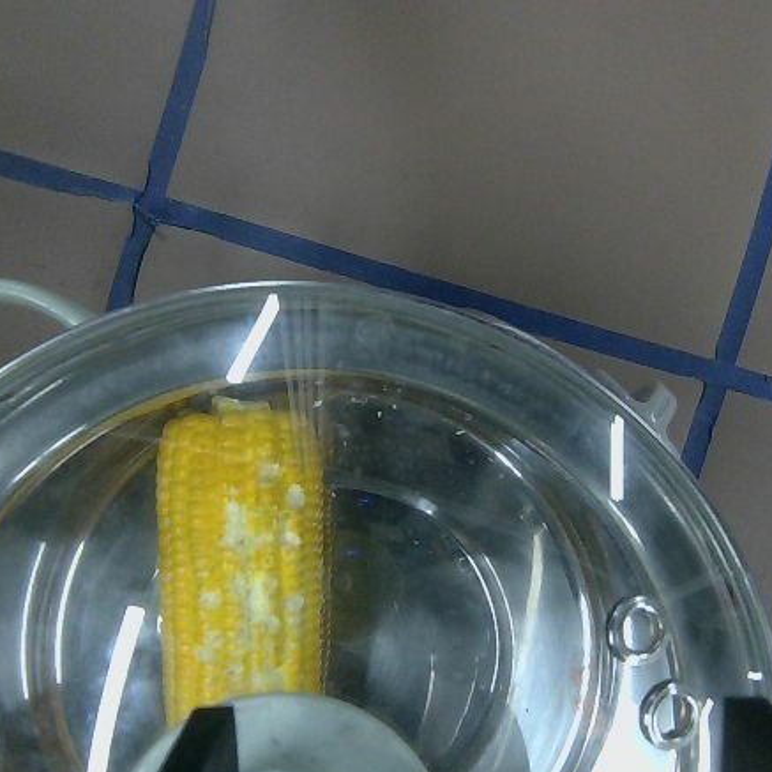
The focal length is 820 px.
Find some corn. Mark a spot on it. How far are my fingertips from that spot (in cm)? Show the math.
Where the fingertips would meet: pixel (473, 719), depth ~ 16.0 cm
Corn: pixel (239, 463), depth ~ 21.9 cm
Forward = object depth - fingertip depth = 21.9 - 16.0 = 5.9 cm
Right of the fingertips ~ -5.8 cm
Down from the fingertips ~ -4.7 cm
Straight-line distance = sqrt(forward**2 + right**2 + down**2) = sqrt(5.9**2 + (-5.8)**2 + (-4.7)**2) = 9.5 cm
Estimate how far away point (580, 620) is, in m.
0.28
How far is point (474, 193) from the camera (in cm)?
32.9
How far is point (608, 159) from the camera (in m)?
0.33
